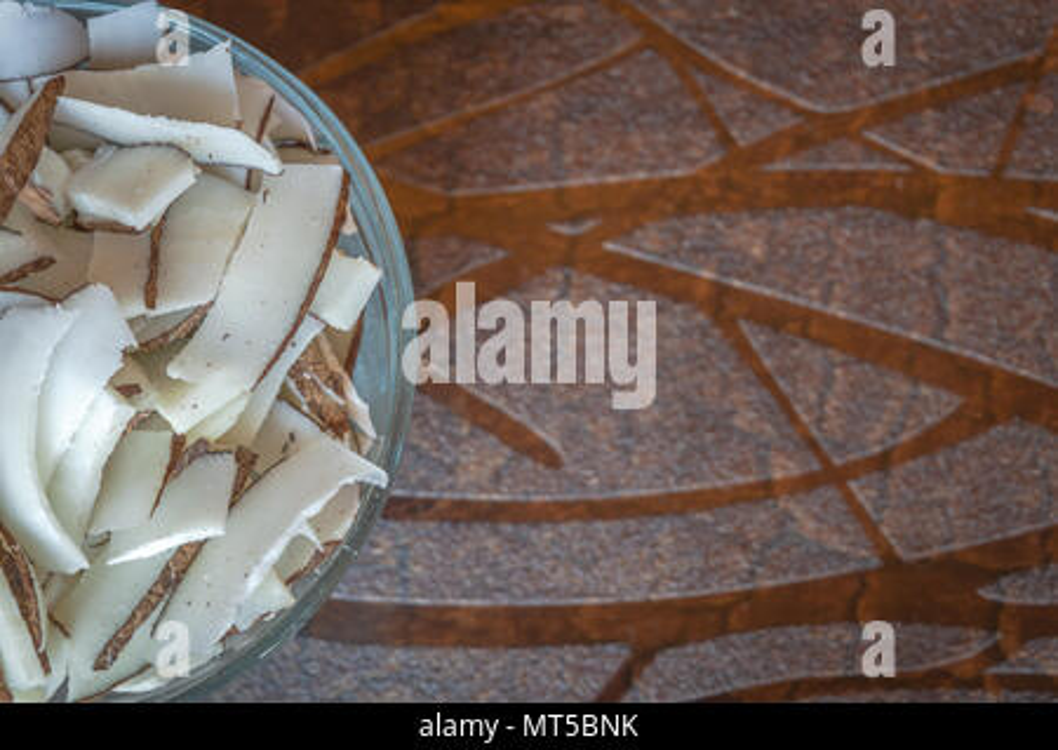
> Could you work out the distance between the surface at (278, 259) and the white coconut meat at (269, 278)?
0.5 cm
> From where this photo was taken, how far away is the white coconut meat at (269, 278)?
45.5 cm
> What margin of depth does the surface at (610, 106) have over the surface at (278, 259)?
8.9 cm
> From where this photo was taken, how far away is the surface at (67, 464)?
44.5 cm
